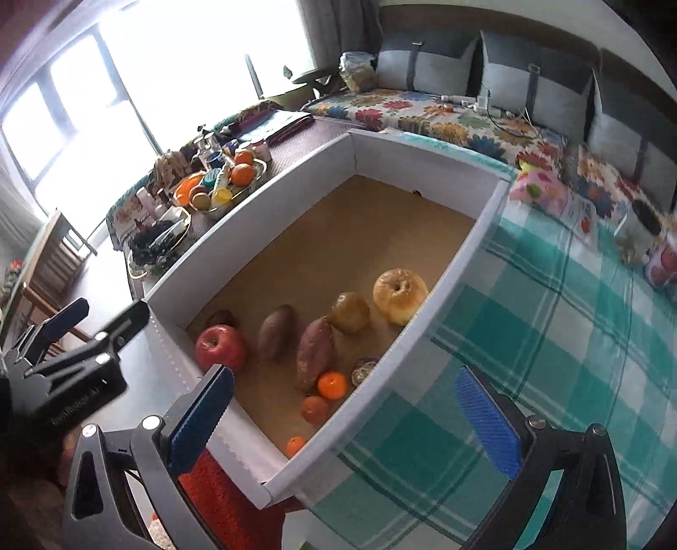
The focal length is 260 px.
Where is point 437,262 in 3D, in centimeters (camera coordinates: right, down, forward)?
(13.4, -4.1, 35.0)

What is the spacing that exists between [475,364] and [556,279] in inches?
8.06

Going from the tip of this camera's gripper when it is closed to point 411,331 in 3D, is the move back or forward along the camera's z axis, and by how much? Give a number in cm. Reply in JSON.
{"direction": "forward", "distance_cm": 7.7}

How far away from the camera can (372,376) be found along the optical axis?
0.192 meters

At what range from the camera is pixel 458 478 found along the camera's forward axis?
8.13 inches

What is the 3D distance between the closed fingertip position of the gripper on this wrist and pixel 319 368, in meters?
0.156

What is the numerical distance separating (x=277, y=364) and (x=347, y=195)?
0.320 metres

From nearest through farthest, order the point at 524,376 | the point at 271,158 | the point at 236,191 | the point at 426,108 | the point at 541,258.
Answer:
the point at 524,376, the point at 541,258, the point at 236,191, the point at 271,158, the point at 426,108

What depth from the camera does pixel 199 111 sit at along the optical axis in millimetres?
2029

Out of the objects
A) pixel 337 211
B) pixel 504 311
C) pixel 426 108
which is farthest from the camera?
pixel 426 108

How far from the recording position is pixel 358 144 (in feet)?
1.421

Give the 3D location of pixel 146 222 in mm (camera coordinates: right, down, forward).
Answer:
(-740, -258, 755)

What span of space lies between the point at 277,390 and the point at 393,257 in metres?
0.238

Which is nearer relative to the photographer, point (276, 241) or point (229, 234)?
point (229, 234)

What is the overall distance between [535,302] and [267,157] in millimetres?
824

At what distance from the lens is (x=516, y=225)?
0.370 meters

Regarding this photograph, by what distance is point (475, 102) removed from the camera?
0.829m

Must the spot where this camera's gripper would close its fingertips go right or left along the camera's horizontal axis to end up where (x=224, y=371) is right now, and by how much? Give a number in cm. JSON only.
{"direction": "left", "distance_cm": 5.0}

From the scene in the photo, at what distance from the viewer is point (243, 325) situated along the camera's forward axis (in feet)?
1.142

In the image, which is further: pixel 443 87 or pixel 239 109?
pixel 239 109

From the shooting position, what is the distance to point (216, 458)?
0.167 meters

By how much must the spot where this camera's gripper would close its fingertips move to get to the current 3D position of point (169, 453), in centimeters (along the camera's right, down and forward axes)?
(-5.3, 1.3, -7.5)

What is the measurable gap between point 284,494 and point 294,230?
383 mm

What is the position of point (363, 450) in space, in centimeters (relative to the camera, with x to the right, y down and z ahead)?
(2.3, 17.4, 24.6)

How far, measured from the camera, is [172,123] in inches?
73.94

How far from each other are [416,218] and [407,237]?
0.148 feet
